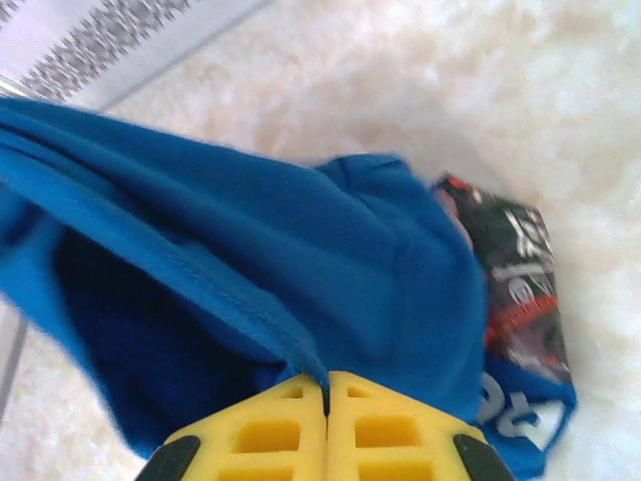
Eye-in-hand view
Between the spot at (378, 98) and the dark printed graphic at (511, 271), the one lying at greater depth is the spot at (378, 98).
The distance separating the spot at (499, 330) and the dark printed graphic at (511, 271) is roughly 3.1 centimetres.
Between the spot at (213, 84) and the spot at (580, 424), the one lying at greater depth is the spot at (213, 84).
Along the camera's viewing axis, the spot at (573, 147) is 24.4 centimetres out.
The 3D distance between the spot at (580, 424) and the spot at (261, 151) comes to 34.8 centimetres.
The spot at (213, 84) and the spot at (457, 442) are 54.0 centimetres apart.
